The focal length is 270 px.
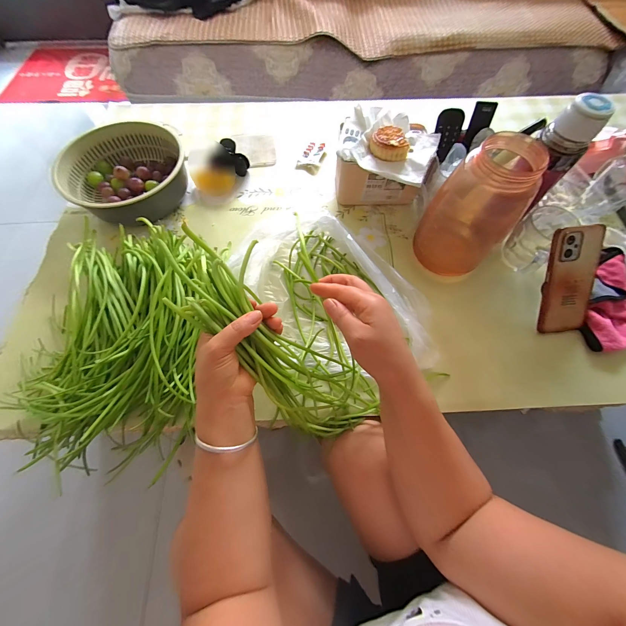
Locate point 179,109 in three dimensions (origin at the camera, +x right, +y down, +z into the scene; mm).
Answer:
(-334, -508, 673)

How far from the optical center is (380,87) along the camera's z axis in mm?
1017

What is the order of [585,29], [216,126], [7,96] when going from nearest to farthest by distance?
[216,126], [585,29], [7,96]

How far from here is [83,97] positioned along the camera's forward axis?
5.355 feet

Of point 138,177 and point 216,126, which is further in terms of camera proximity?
point 216,126

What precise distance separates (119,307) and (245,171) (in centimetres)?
38.2

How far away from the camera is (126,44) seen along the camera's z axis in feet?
3.106

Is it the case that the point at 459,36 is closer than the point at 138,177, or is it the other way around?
the point at 138,177

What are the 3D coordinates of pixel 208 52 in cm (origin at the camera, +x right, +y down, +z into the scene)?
(-36.8, -91.6, 94.8)

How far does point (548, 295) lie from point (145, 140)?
79.8 cm

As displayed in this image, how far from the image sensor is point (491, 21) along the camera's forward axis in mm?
935

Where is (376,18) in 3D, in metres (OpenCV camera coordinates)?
(0.243, -1.127, 1.034)

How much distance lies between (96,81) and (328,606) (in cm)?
264.2

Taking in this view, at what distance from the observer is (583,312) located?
0.432 meters

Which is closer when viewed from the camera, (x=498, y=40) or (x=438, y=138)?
(x=438, y=138)

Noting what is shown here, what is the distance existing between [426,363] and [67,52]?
2859 mm

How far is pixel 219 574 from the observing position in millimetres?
261

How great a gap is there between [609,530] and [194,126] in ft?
6.191

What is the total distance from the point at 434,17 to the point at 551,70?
1.571ft

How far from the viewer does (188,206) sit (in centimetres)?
54.8

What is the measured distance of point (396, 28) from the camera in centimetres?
100.2

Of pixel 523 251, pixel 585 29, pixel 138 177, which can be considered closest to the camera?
pixel 523 251

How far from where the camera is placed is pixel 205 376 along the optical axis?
0.277 meters
